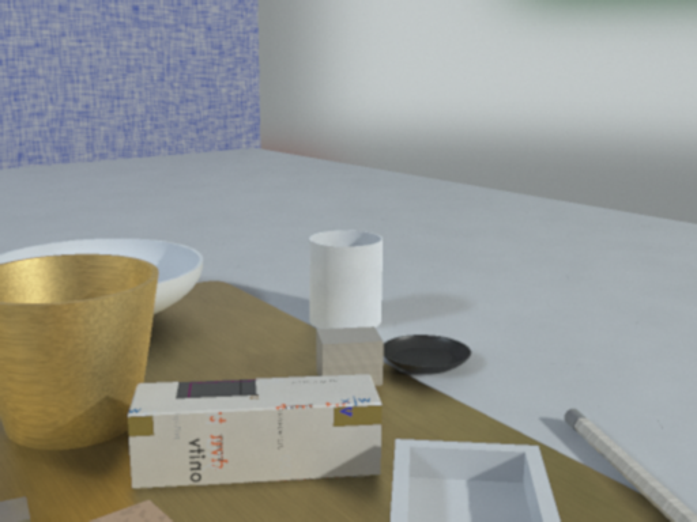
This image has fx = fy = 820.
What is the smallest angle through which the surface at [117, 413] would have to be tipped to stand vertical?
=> approx. 10 degrees
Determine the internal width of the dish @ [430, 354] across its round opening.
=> approx. 52 mm
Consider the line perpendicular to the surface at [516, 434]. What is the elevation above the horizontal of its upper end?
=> approx. 89 degrees
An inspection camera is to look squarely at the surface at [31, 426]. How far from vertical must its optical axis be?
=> approx. 80 degrees
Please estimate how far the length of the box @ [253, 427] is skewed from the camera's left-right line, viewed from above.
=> approx. 7 degrees
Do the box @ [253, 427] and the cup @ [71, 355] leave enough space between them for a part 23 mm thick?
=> no
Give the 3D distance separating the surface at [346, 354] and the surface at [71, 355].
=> approx. 150 mm
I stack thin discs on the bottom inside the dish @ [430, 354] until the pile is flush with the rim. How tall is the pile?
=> approx. 6 mm
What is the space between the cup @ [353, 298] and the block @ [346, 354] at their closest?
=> approx. 65 mm
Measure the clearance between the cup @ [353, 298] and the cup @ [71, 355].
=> approx. 141 mm
